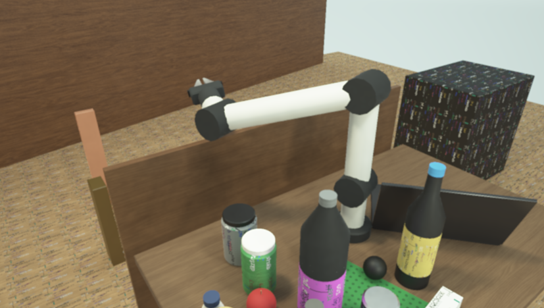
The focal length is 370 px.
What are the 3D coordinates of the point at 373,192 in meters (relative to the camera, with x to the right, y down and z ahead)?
(0.316, 0.120, 1.163)

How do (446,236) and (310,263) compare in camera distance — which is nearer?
(310,263)

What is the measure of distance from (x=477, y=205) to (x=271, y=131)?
1.900 ft

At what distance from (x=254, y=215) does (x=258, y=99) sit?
0.271 metres

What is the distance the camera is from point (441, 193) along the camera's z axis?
2.786 ft

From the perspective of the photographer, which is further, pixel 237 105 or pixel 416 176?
pixel 416 176

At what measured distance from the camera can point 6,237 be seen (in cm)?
230.9

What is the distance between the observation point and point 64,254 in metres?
2.181

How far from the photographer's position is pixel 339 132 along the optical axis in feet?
4.334

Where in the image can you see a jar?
(235, 230)

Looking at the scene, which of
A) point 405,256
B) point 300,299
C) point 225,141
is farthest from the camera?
point 225,141

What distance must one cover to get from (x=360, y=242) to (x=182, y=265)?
1.496 ft

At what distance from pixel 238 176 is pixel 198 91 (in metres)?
0.275

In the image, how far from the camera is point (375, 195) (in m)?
1.150

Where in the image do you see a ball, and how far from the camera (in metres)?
(375,268), 0.837 metres

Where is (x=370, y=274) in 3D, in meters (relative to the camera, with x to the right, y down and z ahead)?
(0.222, 0.271, 0.841)

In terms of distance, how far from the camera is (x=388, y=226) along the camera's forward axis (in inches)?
39.48

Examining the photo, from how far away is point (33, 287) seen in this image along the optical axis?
1966 mm

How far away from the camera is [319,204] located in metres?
0.630

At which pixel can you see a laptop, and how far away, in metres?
(460, 212), 0.890 metres
